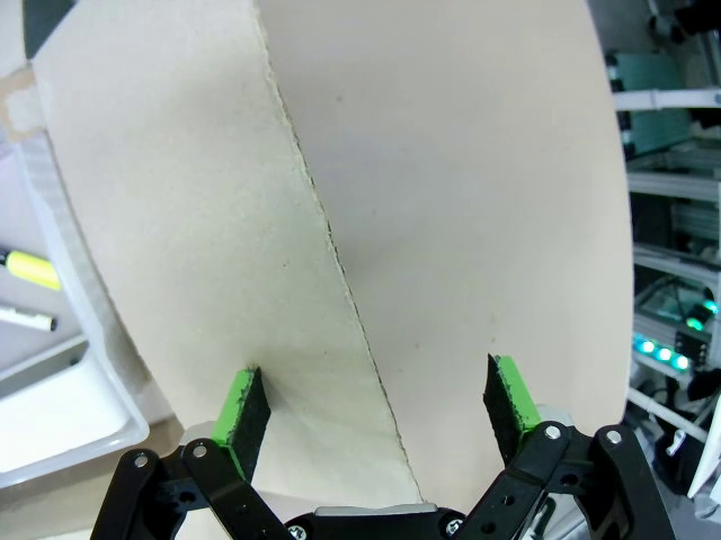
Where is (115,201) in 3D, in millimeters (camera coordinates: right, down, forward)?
(-96, -30, 138)

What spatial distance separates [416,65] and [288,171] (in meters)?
0.226

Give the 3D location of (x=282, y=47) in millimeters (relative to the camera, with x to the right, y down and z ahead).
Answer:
(-55, -161, 250)

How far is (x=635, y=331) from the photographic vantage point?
131.1 centimetres

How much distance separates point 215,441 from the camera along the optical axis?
101 millimetres

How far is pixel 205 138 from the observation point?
0.370 feet

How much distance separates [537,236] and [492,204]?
0.062 m

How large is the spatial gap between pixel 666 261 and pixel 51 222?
1.448 meters

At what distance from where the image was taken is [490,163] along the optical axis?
322 mm

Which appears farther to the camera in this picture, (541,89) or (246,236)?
(541,89)

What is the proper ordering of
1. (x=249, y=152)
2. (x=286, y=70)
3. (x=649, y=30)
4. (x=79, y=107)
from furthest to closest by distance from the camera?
(x=649, y=30), (x=286, y=70), (x=79, y=107), (x=249, y=152)

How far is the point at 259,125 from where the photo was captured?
10.6 centimetres

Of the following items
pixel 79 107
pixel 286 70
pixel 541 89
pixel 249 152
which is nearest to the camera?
pixel 249 152

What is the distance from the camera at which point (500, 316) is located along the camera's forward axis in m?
0.363

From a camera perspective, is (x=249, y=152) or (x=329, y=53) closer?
(x=249, y=152)

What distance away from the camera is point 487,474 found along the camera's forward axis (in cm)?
41.5

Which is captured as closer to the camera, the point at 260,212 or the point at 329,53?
the point at 260,212

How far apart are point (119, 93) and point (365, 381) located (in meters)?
0.134

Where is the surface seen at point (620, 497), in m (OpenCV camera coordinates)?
(0.059, 0.050, 0.071)

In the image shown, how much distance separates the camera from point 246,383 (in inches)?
5.16

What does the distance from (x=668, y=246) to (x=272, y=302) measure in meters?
1.882

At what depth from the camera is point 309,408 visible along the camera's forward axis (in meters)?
0.146

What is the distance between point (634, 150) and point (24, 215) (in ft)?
5.426
